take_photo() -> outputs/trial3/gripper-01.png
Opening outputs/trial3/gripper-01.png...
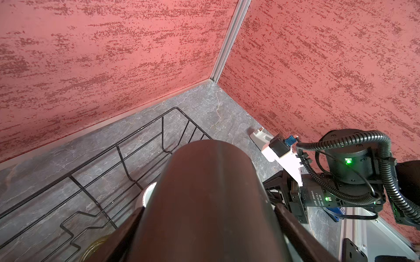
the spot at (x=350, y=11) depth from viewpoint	41 cm
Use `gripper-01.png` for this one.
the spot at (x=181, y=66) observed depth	54 cm
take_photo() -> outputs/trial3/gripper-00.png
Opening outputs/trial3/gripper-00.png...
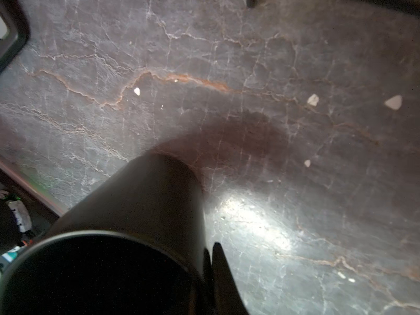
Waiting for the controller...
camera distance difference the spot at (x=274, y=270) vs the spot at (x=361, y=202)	2 cm
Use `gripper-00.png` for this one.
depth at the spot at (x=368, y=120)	13 cm
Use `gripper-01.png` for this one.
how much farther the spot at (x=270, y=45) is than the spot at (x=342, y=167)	34 cm
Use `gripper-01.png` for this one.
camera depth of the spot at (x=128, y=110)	47 cm
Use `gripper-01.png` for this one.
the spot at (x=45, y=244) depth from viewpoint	26 cm
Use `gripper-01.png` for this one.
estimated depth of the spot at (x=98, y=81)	35 cm
